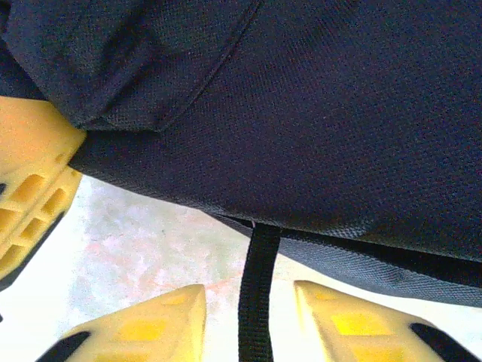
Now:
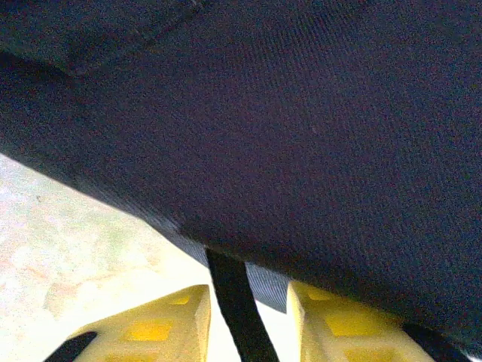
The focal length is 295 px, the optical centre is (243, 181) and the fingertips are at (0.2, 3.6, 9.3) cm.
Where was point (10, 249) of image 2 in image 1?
[153, 273]
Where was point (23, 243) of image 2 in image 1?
[161, 267]
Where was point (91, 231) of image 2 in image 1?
[203, 248]
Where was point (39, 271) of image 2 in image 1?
[174, 286]
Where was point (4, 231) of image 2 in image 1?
[148, 260]
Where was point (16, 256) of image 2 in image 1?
[158, 277]
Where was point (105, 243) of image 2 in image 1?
[214, 257]
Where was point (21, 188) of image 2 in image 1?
[152, 226]
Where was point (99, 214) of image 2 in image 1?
[206, 234]
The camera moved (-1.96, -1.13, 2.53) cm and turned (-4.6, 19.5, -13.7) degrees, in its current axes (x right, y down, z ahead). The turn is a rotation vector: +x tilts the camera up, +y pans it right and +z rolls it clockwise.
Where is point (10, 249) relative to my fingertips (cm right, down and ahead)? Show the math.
Match in image 1: (153, 273)
Lens distortion: small
With the camera's turn undone = (153, 273) rotated by (4.6, -19.5, 13.7) degrees = (8, 222)
Disparity in y = 222 - 249 = -27 px
Pixels from centre = 222 - 181 = 41 px
Depth = (focal length * move down - pixels from centre * move ahead) / disparity = (295 * (-1.13) - 41 * 2.53) / (-27) = (-333.35 - 103.73) / (-27) = -437.08 / (-27) = 16.2 cm
Right of the camera: about -13.0 cm
Down from the camera: about 3.8 cm
From the fingertips = (right, down, depth) - fingertips = (-13.0, 3.8, 16.2) - (0.2, 3.6, 9.3) = (-13.2, 0.2, 6.9) cm
Between the fingers? no
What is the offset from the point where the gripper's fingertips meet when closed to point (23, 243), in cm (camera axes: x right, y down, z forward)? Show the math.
Match in image 1: (161, 267)
Lens distortion: small
With the camera's turn undone = (161, 267) rotated by (4.6, -19.5, 13.7) degrees = (20, 217)
Disparity in y = 217 - 243 = -26 px
Pixels from centre = 217 - 181 = 36 px
Depth = (focal length * move down - pixels from centre * move ahead) / disparity = (295 * (-1.13) - 36 * 2.53) / (-26) = (-333.35 - 91.08) / (-26) = -424.43 / (-26) = 16.3 cm
Right of the camera: about -12.3 cm
Down from the camera: about 3.5 cm
From the fingertips = (right, down, depth) - fingertips = (-12.3, 3.5, 16.3) - (0.2, 3.6, 9.3) = (-12.5, -0.1, 7.0) cm
Between the fingers? no
